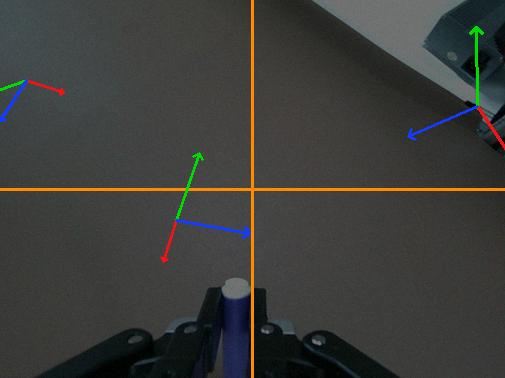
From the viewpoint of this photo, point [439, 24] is forty-eight centimetres away.
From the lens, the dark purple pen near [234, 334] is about fifteen centimetres away.
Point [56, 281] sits thirty-one centimetres from the camera.
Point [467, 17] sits forty-seven centimetres from the camera.
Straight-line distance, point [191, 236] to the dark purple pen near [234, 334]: twenty centimetres.
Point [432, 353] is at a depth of thirty-two centimetres.
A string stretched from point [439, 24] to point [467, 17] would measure four centimetres.
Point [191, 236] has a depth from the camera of thirty-four centimetres.
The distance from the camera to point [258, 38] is forty-eight centimetres.
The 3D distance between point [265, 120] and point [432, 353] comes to thirty-three centimetres.
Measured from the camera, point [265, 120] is forty-two centimetres away.
